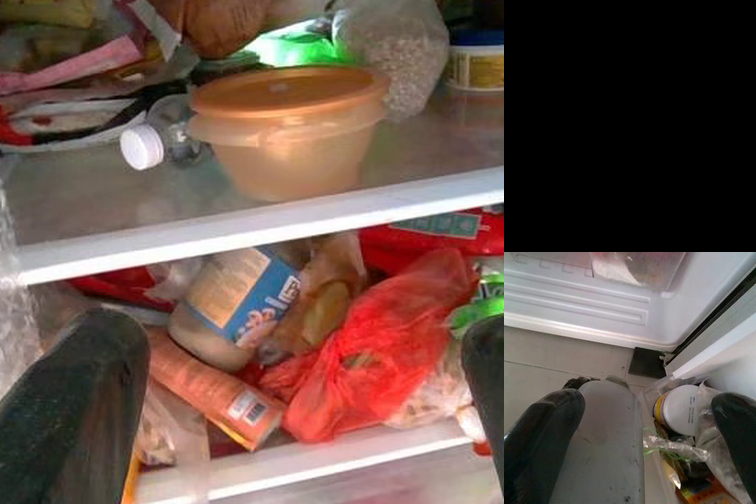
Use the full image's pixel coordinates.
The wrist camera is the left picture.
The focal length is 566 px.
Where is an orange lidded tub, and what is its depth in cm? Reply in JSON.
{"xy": [287, 118], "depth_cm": 30.9}
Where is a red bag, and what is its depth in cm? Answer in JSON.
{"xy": [378, 352], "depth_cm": 44.7}
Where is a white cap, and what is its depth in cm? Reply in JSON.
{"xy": [150, 144], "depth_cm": 38.0}
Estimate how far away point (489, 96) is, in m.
0.51
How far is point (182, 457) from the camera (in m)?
0.48
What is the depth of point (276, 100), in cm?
32.1
